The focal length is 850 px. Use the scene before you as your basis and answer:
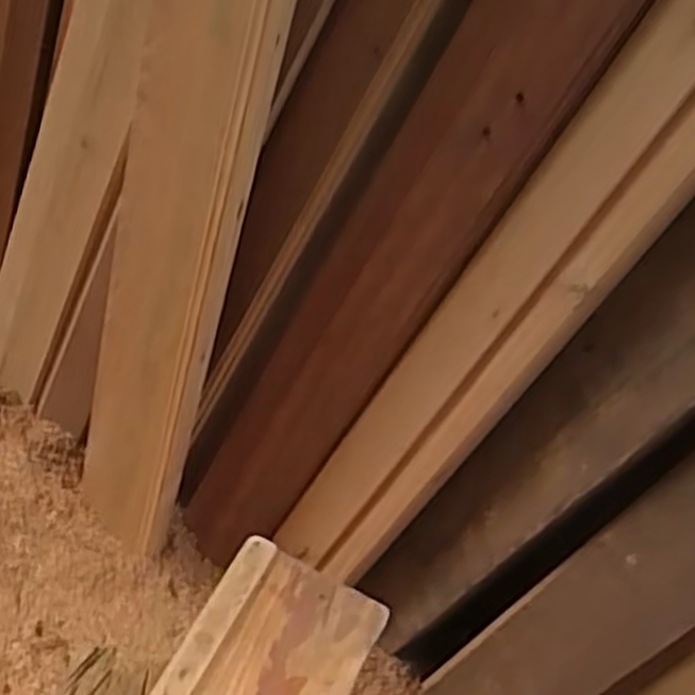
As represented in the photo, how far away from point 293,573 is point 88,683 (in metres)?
0.175

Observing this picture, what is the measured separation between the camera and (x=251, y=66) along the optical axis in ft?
2.302

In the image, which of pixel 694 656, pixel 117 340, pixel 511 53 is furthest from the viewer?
pixel 117 340

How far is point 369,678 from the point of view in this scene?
95.3 centimetres

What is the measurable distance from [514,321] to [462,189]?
11.7 cm

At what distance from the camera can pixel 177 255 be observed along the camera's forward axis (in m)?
0.766

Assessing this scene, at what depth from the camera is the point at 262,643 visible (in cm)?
58.9

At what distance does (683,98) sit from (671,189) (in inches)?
2.53

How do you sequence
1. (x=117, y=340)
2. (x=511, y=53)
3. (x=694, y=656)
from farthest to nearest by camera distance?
1. (x=117, y=340)
2. (x=694, y=656)
3. (x=511, y=53)

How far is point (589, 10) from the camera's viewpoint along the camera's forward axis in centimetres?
66.5

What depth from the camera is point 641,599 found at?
0.788 m

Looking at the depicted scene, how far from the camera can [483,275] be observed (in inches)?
29.45

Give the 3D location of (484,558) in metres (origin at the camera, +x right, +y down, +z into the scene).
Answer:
(0.133, 0.211, 0.861)

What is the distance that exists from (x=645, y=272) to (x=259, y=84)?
34.2cm

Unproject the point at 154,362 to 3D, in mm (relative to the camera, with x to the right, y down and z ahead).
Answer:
(-191, 15, 825)

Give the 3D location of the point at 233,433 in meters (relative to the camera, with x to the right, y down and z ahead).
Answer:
(-0.132, 0.100, 0.964)

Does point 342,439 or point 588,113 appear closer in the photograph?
point 588,113

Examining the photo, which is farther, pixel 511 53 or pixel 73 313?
pixel 73 313

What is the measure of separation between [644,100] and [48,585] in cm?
73.0

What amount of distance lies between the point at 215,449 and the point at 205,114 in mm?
415

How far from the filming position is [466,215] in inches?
29.26

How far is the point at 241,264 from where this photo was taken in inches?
38.15

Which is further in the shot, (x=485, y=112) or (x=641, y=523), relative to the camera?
(x=641, y=523)
